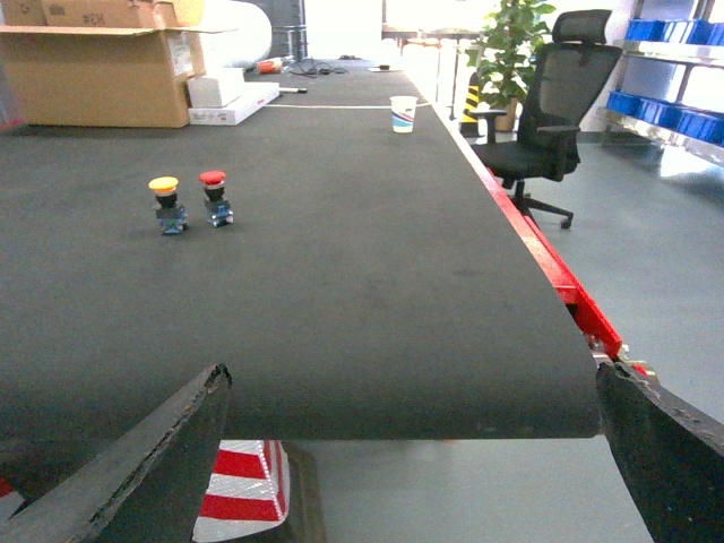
The distance between the camera and point (328, 294) comes out to 0.543 m.
The camera depth at point (276, 296) is 0.537 m.
The estimated depth of point (189, 41) from the camera is 1.303 m.
